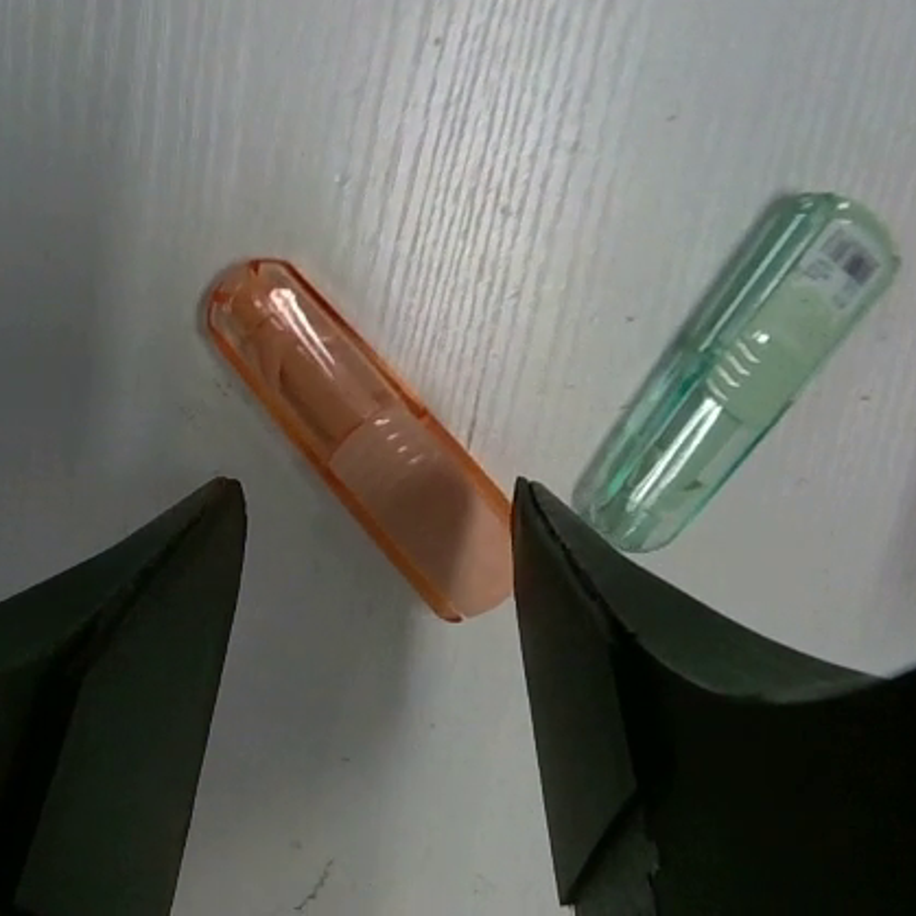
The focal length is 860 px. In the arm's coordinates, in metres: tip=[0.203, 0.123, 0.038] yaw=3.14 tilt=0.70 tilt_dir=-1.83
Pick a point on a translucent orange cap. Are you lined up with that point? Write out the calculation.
Translucent orange cap: pixel (390, 458)
Spot straight below the gripper: (361, 471)
Gap right in the image ≈ 0.006 m
Gap up in the image ≈ 0.002 m
Image right, in the arm's axes = (cos(yaw), sin(yaw)) = (cos(3.14), sin(3.14)) = (-1.000, 0.002)
Image up, in the arm's axes = (-sin(yaw), cos(yaw)) = (-0.002, -1.000)
Move = gap right × image right + gap up × image up = 0.006 × (-1.000, 0.002) + 0.002 × (-0.002, -1.000) = (-0.006, -0.002) m
Goal = tip + move = (0.203, 0.123) + (-0.006, -0.002) = (0.197, 0.121) m
Length of the move = √((-0.006)² + (-0.002)²) = 0.006 m
Lined up (within 0.02 m)? 0.006 < 0.02, so yes
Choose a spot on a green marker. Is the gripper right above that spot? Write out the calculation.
Green marker: pixel (816, 261)
Spot straight below the gripper: (361, 471)
Gap right in the image ≈ 0.092 m
Gap up in the image ≈ 0.040 m
Image right, in the arm's axes = (cos(yaw), sin(yaw)) = (cos(3.14), sin(3.14)) = (-1.000, 0.002)
Image up, in the arm's axes = (-sin(yaw), cos(yaw)) = (-0.002, -1.000)
Move = gap right × image right + gap up × image up = 0.092 × (-1.000, 0.002) + 0.040 × (-0.002, -1.000) = (-0.092, -0.040) m
Goal = tip + move = (0.203, 0.123) + (-0.092, -0.040) = (0.111, 0.083) m
Length of the move = √((-0.092)² + (-0.040)²) = 0.100 m
Lined up (within 0.02 m)? 0.100 ≥ 0.02, so no
